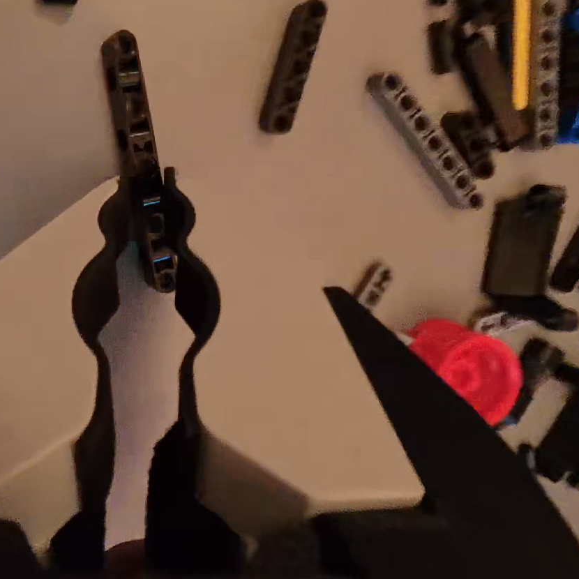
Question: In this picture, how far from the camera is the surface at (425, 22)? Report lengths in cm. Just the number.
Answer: 18.2

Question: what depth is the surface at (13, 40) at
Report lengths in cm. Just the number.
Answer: 12.8

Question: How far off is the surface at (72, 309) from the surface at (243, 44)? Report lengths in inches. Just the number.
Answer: 4.1

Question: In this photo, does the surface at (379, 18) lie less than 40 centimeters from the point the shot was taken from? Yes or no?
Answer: Yes.

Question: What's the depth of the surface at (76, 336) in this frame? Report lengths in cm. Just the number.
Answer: 8.0

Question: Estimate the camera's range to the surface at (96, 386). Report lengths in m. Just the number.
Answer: 0.074

